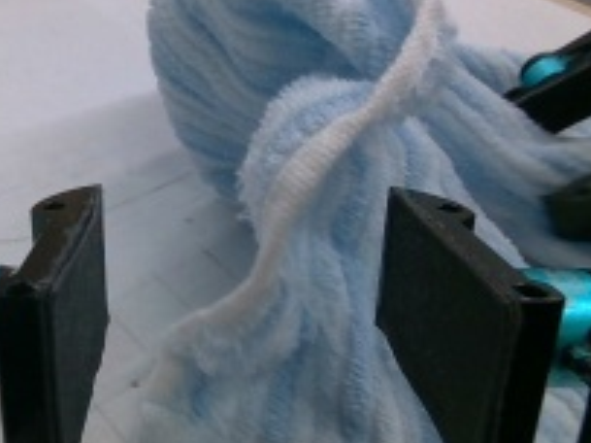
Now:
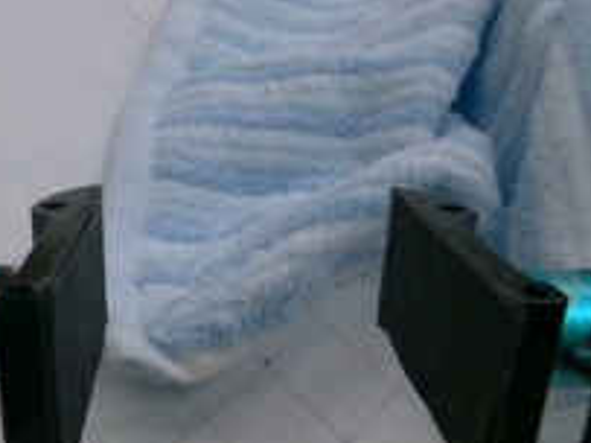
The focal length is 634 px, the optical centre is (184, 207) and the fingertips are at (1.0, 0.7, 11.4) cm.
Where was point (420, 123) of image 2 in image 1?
[410, 130]
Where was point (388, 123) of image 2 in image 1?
[390, 128]
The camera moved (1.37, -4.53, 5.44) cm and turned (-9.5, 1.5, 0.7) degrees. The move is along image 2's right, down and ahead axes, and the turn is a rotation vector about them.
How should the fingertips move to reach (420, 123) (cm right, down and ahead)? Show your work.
Same point in image 1: (410, 130)
Lens distortion: small
Without the rotation = (410, 130) rotated by (9.5, -1.5, -0.7) degrees = (397, 19)
Disparity in y = 19 - 123 = -104 px
Pixels from centre = 19 - 207 = -188 px
Depth = (focal length · move down - pixels from centre · move ahead) / disparity = (634 · (-4.53) - (-188) · 5.44) / (-104) = (-2872.02 - (-1022.72)) / (-104) = -1849.3 / (-104) = 17.8 cm
Right of the camera = (x - centre x) · depth / focal length = (420 - 184) · 17.8 / 634 = 6.6 cm
Down from the camera = (y - centre y) · depth / focal length = (123 - 207) · 17.8 / 634 = -2.4 cm
From the fingertips = (right, down, depth) - fingertips = (6.6, -2.4, 17.8) - (1.0, 0.7, 11.4) = (5.6, -3.1, 6.4) cm
Between the fingers? no
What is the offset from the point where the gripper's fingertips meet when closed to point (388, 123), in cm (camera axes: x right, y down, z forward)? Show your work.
Same point in image 1: (390, 128)
Lens distortion: small
Without the rotation = (390, 128) rotated by (9.5, -1.5, -0.7) degrees = (377, 17)
Disparity in y = 17 - 123 = -106 px
Pixels from centre = 17 - 207 = -190 px
Depth = (focal length · move down - pixels from centre · move ahead) / disparity = (634 · (-4.53) - (-190) · 5.44) / (-106) = (-2872.02 - (-1033.6)) / (-106) = -1838.42 / (-106) = 17.3 cm
Right of the camera = (x - centre x) · depth / focal length = (388 - 184) · 17.3 / 634 = 5.6 cm
Down from the camera = (y - centre y) · depth / focal length = (123 - 207) · 17.3 / 634 = -2.3 cm
From the fingertips = (right, down, depth) - fingertips = (5.6, -2.3, 17.3) - (1.0, 0.7, 11.4) = (4.6, -3.0, 5.9) cm
Between the fingers? no
